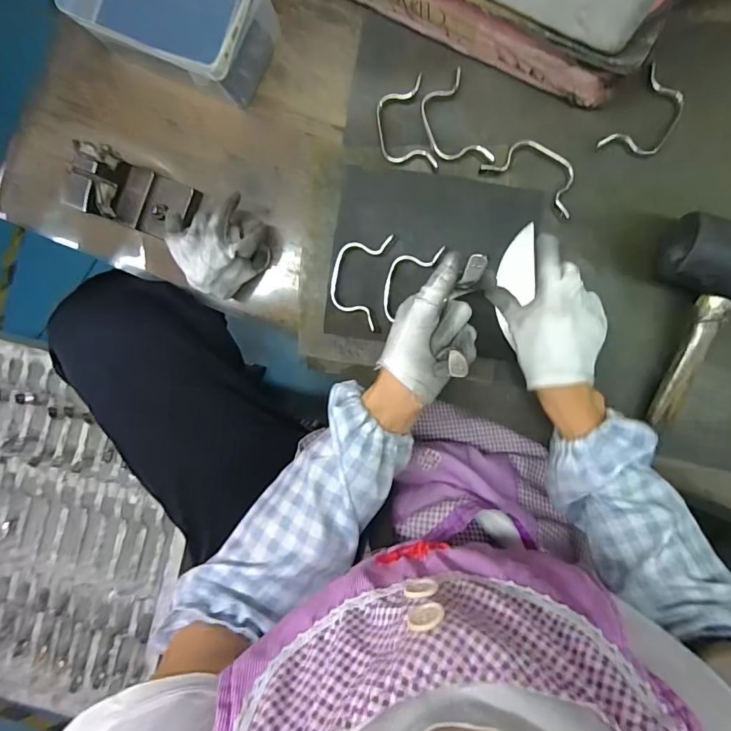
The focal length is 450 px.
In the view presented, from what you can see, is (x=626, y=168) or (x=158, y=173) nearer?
(x=626, y=168)

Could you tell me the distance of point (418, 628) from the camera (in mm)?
233

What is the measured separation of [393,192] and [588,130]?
0.695 feet

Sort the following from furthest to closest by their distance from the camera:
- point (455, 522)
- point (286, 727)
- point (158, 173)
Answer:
point (158, 173)
point (455, 522)
point (286, 727)

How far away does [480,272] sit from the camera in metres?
0.35

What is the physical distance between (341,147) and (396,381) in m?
0.27

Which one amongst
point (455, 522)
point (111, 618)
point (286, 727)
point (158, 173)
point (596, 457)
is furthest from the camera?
point (111, 618)

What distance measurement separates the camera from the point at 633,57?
0.34 m

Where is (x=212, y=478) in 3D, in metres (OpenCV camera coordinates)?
(-0.150, 0.109, 0.472)

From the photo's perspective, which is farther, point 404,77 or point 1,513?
point 1,513

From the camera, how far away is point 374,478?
0.37 m

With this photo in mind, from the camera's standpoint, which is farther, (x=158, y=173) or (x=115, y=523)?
(x=115, y=523)

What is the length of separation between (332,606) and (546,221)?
0.39 m

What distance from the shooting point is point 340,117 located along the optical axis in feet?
1.51

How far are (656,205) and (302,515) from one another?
0.46m

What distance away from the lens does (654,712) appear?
0.688 feet

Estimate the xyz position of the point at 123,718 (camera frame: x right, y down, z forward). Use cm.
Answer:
(-12.9, 18.9, 27.3)

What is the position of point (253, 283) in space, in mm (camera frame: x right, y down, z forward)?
(-120, -91, 492)

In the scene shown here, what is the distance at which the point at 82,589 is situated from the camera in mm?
800

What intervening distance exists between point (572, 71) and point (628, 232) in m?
0.17

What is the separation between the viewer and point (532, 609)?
26.8 centimetres

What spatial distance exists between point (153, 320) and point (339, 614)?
323mm

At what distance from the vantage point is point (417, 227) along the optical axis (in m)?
0.44
